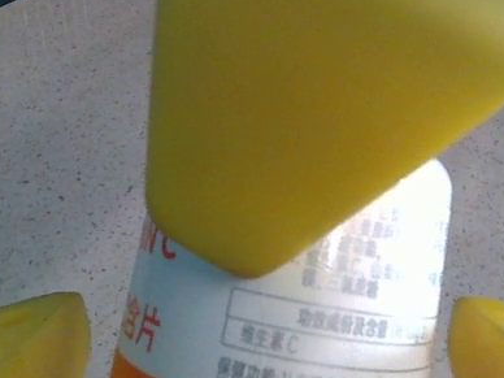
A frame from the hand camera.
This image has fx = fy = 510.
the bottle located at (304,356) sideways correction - 0.4 centimeters right
